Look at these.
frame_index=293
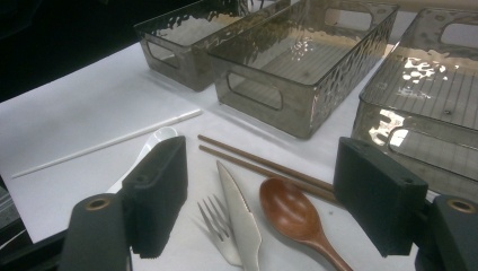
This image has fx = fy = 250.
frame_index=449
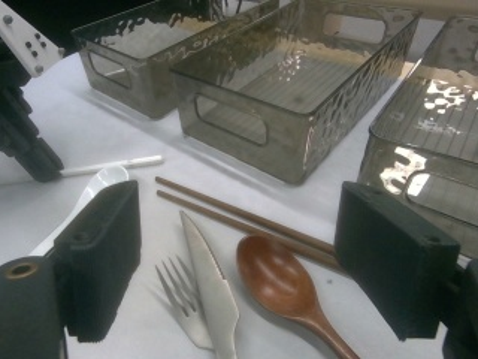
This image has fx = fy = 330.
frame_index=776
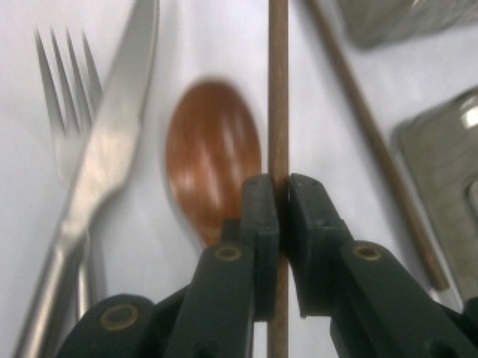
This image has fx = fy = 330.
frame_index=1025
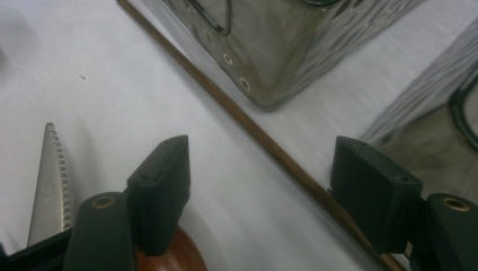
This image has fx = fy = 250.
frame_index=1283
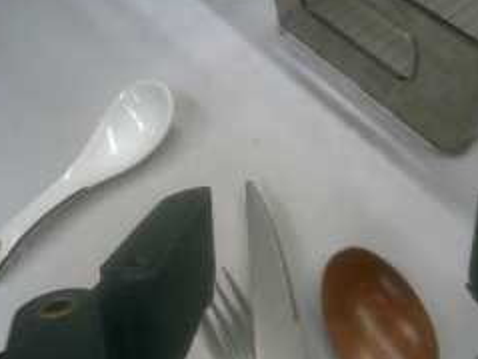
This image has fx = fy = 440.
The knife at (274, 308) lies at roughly 18.2 centimetres from the camera.
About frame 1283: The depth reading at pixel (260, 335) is 18.0 centimetres.
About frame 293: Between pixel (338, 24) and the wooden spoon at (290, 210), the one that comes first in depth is the wooden spoon at (290, 210).
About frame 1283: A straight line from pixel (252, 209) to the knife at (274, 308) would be 4.7 centimetres long.
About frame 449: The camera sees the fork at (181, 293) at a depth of 22.5 centimetres.
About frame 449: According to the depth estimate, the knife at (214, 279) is 21.8 centimetres from the camera.
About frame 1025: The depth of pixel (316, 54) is 10.2 centimetres.
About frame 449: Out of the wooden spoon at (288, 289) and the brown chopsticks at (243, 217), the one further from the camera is the brown chopsticks.
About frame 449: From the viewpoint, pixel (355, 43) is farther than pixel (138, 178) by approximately 13.9 centimetres.
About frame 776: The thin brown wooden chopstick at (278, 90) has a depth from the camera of 9.1 centimetres.
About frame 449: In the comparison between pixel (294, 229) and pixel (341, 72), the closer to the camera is pixel (294, 229).
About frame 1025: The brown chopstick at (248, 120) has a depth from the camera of 13.7 centimetres.
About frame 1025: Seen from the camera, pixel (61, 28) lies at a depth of 14.9 centimetres.
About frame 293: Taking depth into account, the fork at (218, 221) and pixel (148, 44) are 32.5 centimetres apart.
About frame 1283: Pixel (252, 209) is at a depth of 20.6 centimetres.
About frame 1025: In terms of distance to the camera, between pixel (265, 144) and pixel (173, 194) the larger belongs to pixel (265, 144).
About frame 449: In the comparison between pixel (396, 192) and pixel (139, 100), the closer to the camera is pixel (396, 192).
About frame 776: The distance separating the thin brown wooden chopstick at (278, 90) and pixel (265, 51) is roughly 8.3 centimetres.
